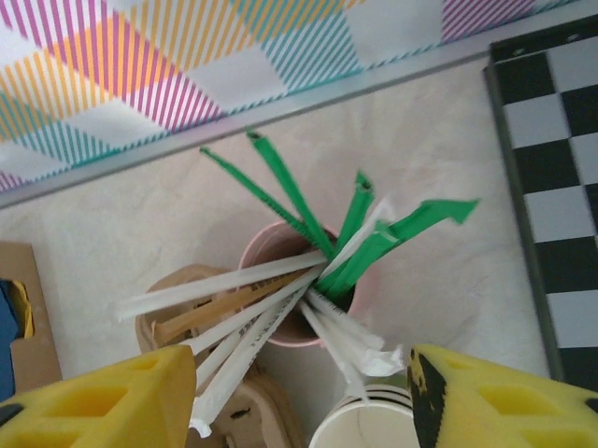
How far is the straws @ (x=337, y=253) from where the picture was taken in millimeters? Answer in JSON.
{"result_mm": 268}

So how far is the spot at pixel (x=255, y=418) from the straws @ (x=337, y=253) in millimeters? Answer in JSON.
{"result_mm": 185}

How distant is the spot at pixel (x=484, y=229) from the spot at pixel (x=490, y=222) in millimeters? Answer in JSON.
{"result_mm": 8}

